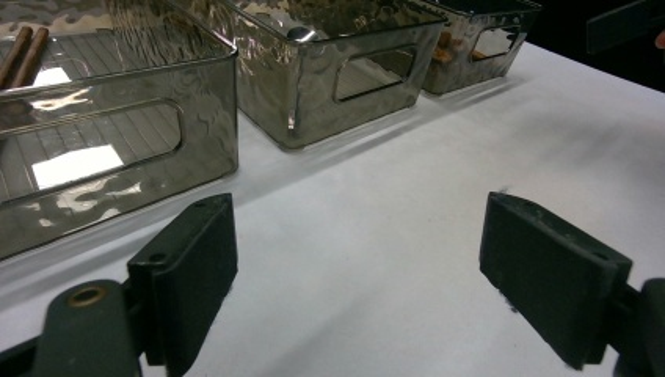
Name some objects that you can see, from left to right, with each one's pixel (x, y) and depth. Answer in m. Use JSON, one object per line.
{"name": "brown wooden stick", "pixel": [30, 65], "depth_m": 0.264}
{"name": "transparent gray plastic bin", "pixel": [130, 106], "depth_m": 0.146}
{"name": "transparent gray plastic bin", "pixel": [311, 71], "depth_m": 0.202}
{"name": "transparent gray plastic bin", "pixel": [480, 40], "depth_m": 0.317}

